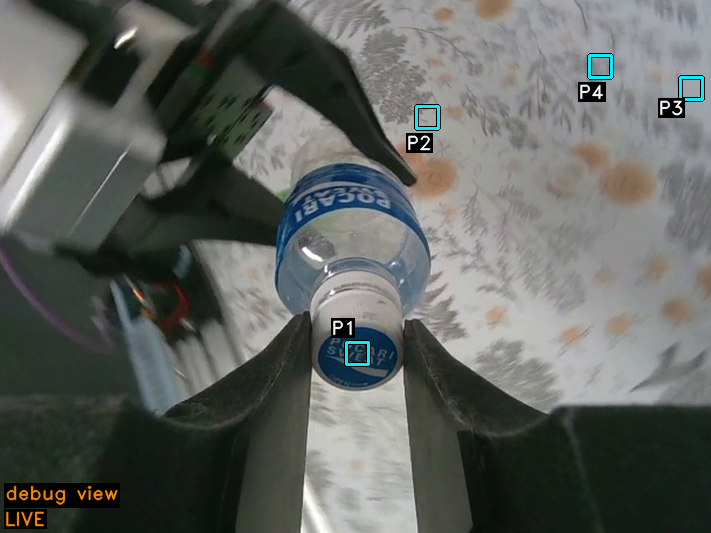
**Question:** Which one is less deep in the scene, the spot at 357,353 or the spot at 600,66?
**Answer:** spot at 357,353

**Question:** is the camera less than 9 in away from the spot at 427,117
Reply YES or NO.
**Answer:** NO

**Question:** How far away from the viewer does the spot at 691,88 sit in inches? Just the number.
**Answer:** 15.7

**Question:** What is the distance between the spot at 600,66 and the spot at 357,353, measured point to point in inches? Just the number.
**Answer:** 18.1

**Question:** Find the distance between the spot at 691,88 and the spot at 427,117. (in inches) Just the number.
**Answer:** 9.4

